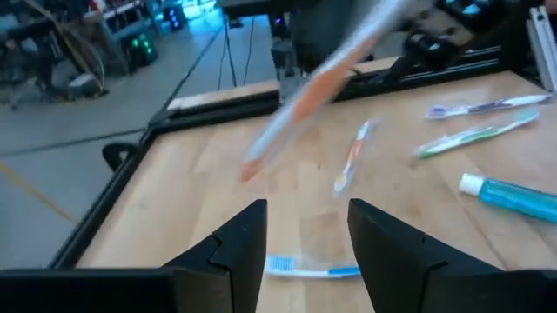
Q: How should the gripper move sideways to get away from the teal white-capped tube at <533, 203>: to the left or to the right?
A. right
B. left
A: B. left
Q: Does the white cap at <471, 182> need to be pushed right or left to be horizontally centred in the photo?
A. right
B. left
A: B. left
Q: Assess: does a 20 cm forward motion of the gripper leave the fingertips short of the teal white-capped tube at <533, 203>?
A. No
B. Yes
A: A. No
